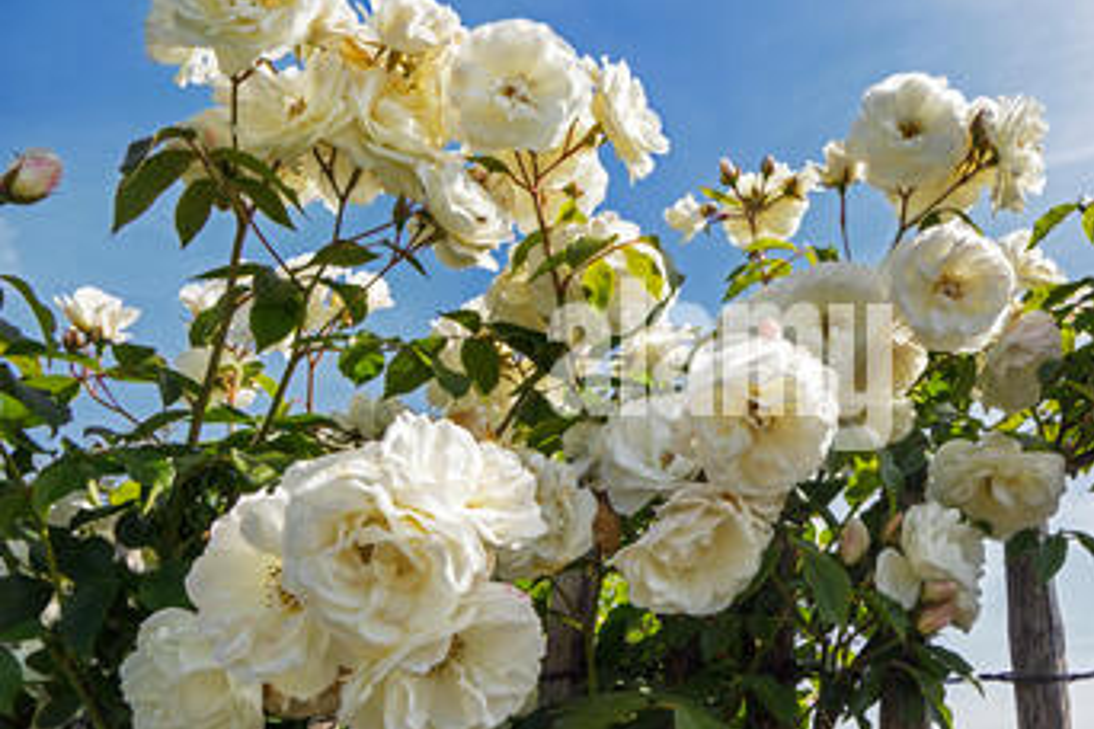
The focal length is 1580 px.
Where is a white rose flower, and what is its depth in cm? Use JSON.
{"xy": [404, 532], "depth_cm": 48.4}
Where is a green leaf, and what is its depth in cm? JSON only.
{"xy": [586, 727], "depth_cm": 58.6}
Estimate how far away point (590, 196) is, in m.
0.719
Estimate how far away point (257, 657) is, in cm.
50.5
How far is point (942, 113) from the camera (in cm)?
68.1
